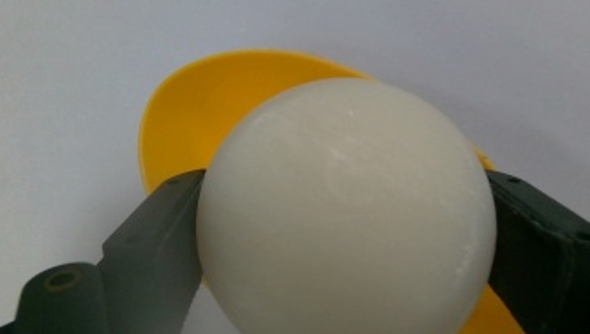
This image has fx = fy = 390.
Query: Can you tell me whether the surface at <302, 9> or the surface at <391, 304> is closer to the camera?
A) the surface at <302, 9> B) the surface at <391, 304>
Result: B) the surface at <391, 304>
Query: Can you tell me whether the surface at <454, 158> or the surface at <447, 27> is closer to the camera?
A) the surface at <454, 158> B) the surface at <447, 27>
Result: A) the surface at <454, 158>
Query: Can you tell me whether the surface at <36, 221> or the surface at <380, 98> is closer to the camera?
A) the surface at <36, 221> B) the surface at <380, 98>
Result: B) the surface at <380, 98>
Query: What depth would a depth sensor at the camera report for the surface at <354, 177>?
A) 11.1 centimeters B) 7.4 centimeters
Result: B) 7.4 centimeters
